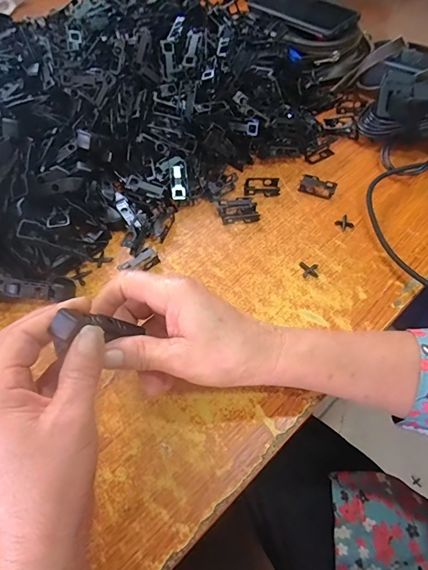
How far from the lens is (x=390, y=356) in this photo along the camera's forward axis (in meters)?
0.272

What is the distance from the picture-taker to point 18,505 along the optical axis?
19.0 centimetres

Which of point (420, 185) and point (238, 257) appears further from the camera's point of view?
point (420, 185)

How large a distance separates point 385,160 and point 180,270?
27.7 cm

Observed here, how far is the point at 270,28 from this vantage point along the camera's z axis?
54.8 centimetres

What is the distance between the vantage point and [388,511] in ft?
1.221

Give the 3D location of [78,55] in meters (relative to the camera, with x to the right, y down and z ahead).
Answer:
(-0.158, -0.269, 0.448)

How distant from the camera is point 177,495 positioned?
27.0 centimetres

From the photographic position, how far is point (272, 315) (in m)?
0.350

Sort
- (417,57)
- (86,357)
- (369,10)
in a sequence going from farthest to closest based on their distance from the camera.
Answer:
1. (369,10)
2. (417,57)
3. (86,357)

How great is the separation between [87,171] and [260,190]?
19.1 centimetres

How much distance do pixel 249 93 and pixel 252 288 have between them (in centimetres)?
24.9

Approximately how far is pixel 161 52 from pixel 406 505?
542 millimetres

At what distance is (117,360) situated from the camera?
25.8 centimetres

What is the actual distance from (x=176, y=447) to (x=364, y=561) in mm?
228

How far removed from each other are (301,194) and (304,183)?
0.044ft

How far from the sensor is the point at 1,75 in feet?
1.538

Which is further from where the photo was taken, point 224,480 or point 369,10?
point 369,10

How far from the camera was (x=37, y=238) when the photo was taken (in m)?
0.350

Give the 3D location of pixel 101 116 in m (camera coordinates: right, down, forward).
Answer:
(-0.128, -0.191, 0.436)

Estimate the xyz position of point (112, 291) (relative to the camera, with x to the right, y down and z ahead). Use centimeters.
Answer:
(-7.1, 0.5, 26.8)

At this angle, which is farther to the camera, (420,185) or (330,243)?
(420,185)

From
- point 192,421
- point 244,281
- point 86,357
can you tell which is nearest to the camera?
point 86,357
